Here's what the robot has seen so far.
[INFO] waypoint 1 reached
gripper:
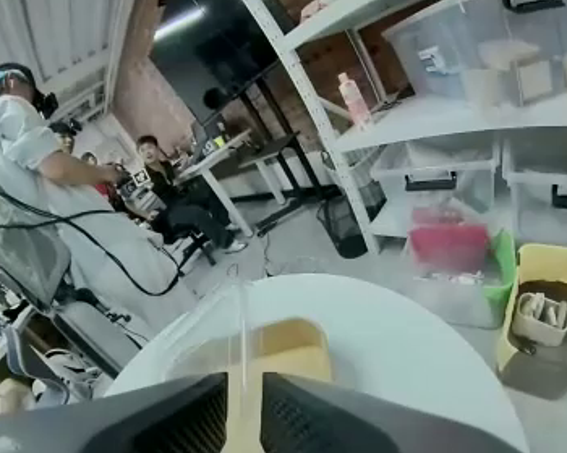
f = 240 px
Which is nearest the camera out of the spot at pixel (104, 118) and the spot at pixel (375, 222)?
the spot at pixel (375, 222)

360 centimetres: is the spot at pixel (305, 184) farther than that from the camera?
no

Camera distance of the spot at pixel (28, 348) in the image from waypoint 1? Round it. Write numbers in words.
sixty-three centimetres

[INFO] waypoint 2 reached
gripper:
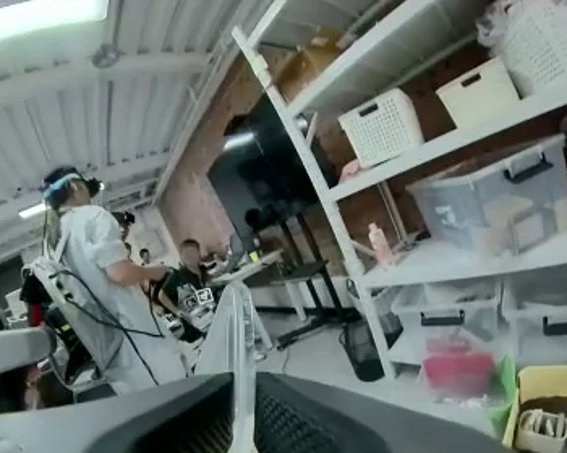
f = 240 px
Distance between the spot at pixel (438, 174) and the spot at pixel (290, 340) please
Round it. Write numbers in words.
one hundred fifty-five centimetres

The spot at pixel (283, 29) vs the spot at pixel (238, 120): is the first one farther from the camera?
no

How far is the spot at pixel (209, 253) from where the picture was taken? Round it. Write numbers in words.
three hundred sixty centimetres

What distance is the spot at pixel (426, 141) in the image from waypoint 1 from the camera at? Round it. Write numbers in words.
one hundred three centimetres

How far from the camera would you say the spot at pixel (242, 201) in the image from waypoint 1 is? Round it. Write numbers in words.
two hundred ninety-seven centimetres

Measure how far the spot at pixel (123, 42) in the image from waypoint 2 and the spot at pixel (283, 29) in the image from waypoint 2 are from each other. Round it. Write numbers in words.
one hundred forty-six centimetres

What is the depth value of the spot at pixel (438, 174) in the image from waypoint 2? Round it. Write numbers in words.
one hundred nineteen centimetres

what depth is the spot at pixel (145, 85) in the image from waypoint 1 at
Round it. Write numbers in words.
two hundred sixty-four centimetres

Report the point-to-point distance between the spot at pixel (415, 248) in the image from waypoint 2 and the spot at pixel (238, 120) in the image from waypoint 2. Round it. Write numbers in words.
one hundred thirty-nine centimetres

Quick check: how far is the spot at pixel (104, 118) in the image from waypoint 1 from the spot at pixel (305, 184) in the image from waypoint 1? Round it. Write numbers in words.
four hundred forty-eight centimetres

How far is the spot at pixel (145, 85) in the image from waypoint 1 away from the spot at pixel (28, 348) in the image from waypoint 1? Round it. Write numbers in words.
three hundred sixteen centimetres

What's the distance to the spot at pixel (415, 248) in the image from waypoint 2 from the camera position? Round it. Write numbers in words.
one hundred fifteen centimetres

